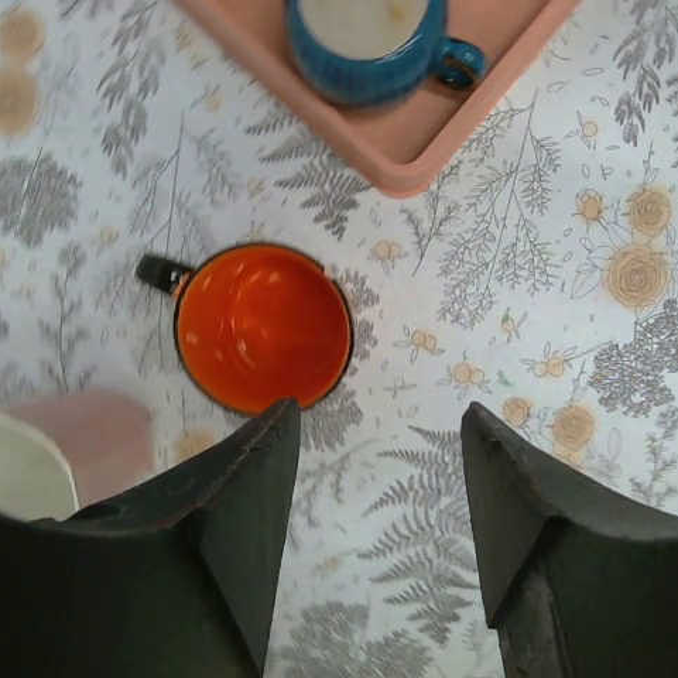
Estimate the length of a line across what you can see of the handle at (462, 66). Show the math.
Real span ≈ 2.8 cm
Edges: (433, 57), (484, 74)
Span in the image = √((484 − 433)² + (74 − 57)²) = 54 px
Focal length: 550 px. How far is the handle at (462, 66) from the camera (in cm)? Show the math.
Distance from the camera = focal length × real span / span in the image = 550 × 2.8 / 54 = 28.5 cm
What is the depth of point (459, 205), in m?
0.35
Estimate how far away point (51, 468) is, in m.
0.25
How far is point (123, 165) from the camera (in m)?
0.34
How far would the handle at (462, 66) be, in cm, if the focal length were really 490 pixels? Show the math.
Distance from the camera = focal length × real span / span in the image = 490 × 2.8 / 54 = 25.4 cm
